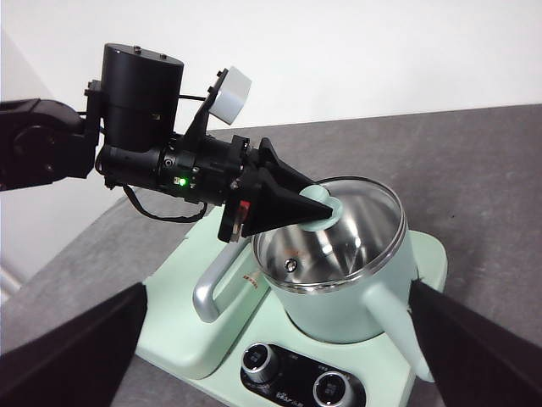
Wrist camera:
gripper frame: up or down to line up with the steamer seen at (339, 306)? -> down
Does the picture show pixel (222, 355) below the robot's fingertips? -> yes
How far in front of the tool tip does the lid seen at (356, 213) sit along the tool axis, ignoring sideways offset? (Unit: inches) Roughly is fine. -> approx. 9 inches
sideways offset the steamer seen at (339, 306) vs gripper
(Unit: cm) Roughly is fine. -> right 5 centimetres
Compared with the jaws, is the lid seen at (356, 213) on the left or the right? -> right
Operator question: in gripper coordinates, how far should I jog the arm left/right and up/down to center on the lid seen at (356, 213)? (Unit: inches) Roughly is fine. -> right 3 inches, down 3 inches
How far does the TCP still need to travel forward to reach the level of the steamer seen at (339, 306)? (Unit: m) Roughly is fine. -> approx. 0.18 metres
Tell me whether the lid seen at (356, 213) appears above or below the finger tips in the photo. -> above
